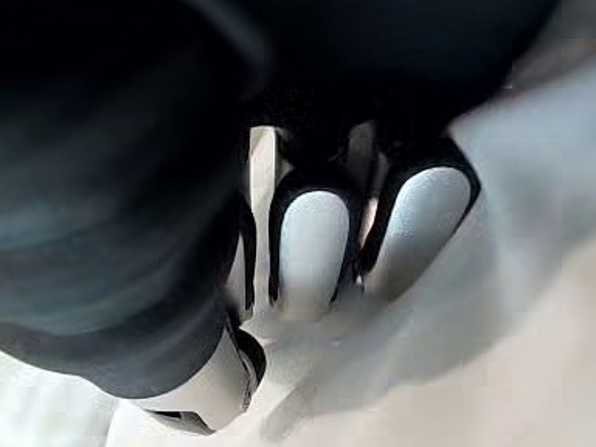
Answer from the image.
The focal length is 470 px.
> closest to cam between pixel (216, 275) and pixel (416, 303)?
pixel (216, 275)
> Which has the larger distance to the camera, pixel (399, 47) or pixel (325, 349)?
pixel (325, 349)
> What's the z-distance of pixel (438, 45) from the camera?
3.0 inches
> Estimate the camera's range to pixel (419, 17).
2.8 inches
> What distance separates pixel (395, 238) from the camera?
3.5 inches
